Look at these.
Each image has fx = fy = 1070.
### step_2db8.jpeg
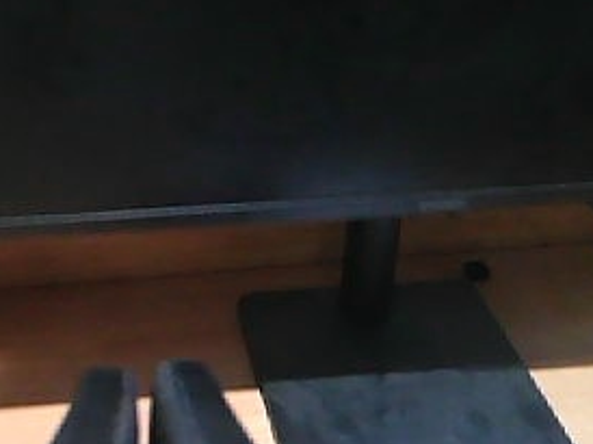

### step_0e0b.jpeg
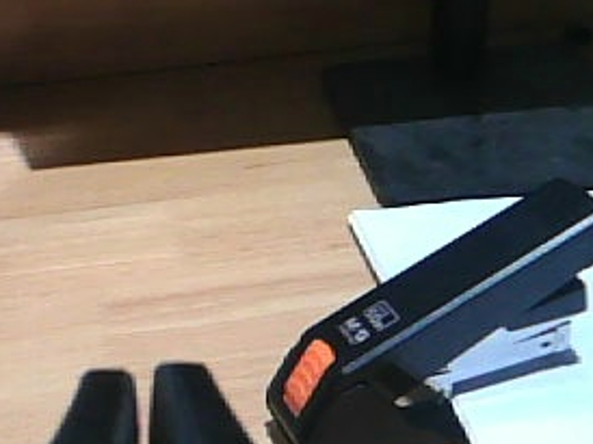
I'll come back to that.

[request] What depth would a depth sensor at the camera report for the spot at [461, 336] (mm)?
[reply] 431 mm.
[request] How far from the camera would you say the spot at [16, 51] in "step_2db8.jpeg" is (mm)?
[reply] 499 mm.
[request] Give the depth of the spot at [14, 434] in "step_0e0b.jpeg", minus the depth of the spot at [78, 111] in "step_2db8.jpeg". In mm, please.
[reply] -76 mm.
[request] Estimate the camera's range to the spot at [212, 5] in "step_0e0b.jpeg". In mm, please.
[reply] 731 mm.
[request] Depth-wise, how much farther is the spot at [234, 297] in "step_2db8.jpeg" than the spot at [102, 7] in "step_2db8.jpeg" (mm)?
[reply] 279 mm.
